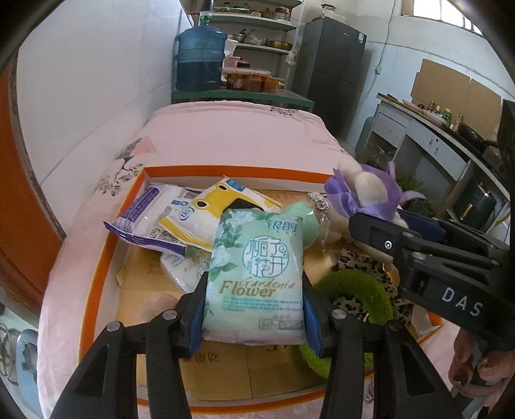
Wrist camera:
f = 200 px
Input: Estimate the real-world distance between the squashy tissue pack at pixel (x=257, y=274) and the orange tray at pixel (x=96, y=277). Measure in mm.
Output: about 119 millimetres
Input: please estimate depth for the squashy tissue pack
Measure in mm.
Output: about 97 millimetres
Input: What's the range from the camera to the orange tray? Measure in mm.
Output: about 106 millimetres
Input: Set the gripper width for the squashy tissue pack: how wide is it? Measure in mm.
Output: about 48 millimetres
